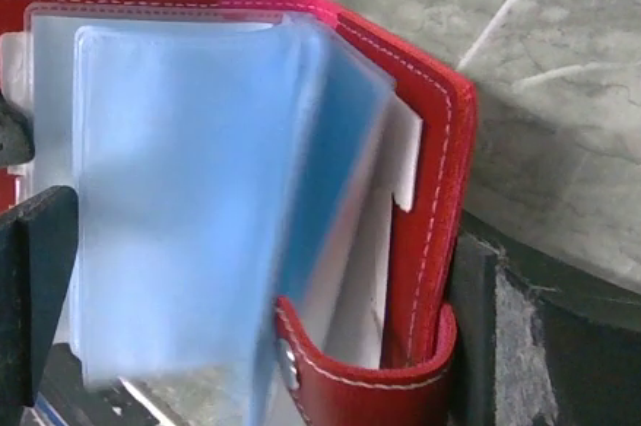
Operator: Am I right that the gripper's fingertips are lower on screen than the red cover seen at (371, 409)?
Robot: No.
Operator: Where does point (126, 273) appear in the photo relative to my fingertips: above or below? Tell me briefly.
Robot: Point (126, 273) appears below the fingertips in the photo.
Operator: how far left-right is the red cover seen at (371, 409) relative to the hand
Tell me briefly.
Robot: Looks like 0.023 m right.
